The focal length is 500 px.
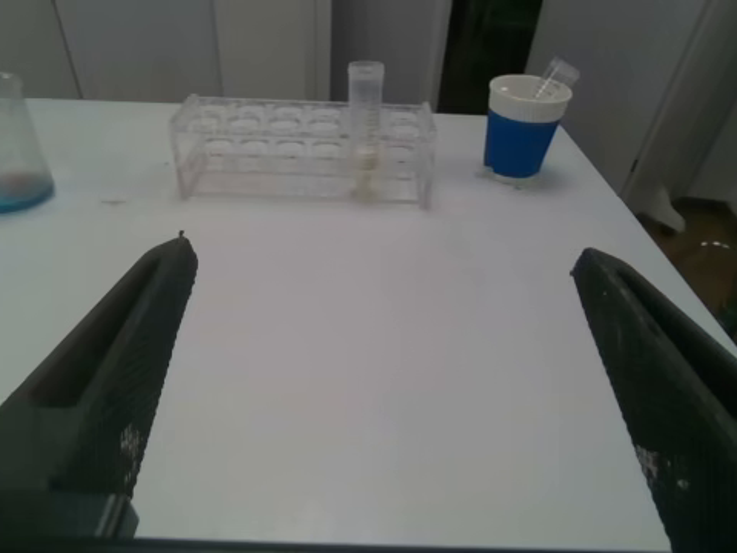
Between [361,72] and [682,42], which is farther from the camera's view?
[682,42]

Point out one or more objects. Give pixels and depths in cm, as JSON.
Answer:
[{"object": "rack", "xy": [301, 145], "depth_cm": 46.6}]

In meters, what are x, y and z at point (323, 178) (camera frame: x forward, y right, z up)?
(0.473, -0.043, 0.092)

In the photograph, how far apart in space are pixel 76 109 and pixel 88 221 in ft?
0.949

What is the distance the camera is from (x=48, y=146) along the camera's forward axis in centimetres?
54.3

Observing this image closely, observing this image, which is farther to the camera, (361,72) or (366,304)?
(361,72)

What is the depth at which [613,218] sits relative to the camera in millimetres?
481

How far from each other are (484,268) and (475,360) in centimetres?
10.1

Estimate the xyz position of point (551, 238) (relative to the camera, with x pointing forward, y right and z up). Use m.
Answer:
(0.450, 0.162, 0.033)

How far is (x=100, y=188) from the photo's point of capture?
1.566 ft

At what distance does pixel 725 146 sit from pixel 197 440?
2.085 meters

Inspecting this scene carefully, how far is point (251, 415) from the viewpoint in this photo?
0.951ft

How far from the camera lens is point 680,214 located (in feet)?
6.172

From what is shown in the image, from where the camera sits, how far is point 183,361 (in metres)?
0.317

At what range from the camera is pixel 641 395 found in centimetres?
9.6

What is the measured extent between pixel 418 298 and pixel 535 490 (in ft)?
0.512

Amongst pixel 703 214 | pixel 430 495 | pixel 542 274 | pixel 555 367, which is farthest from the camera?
pixel 703 214

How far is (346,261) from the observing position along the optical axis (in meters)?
0.408
